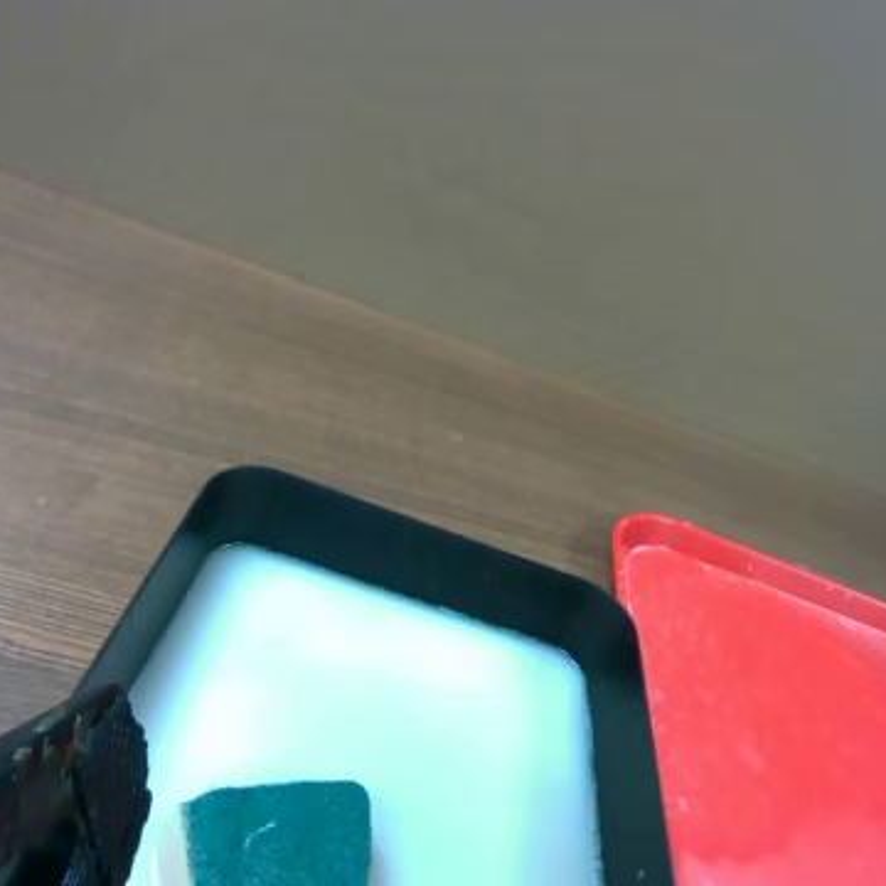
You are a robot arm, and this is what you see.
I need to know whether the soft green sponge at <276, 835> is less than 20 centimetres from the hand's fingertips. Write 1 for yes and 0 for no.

1

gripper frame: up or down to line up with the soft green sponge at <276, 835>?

down

